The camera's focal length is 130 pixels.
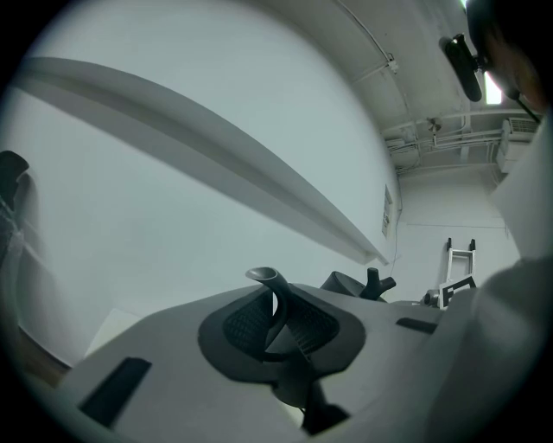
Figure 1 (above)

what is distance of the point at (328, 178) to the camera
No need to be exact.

about 54 cm

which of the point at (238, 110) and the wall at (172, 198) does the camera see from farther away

the wall at (172, 198)

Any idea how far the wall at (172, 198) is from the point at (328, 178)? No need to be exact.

about 61 cm

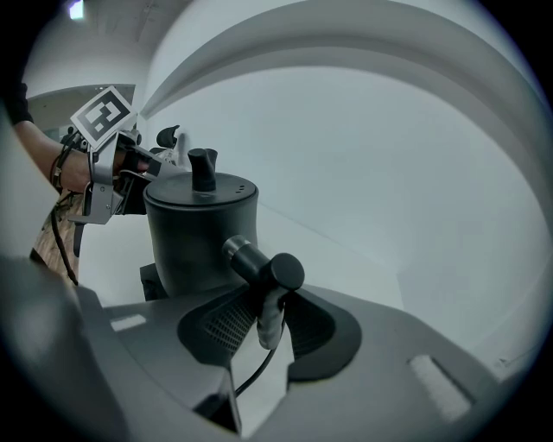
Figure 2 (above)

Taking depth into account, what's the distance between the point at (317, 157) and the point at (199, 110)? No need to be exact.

about 82 cm

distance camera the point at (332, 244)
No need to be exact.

about 41 cm

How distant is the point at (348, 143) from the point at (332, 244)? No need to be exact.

about 32 cm

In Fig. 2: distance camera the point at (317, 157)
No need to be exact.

about 37 cm

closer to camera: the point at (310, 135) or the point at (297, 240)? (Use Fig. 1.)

the point at (310, 135)

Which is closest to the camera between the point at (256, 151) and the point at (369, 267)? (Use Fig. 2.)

the point at (369, 267)

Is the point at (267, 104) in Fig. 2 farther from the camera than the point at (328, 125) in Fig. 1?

no

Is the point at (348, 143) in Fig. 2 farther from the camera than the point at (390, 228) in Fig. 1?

no

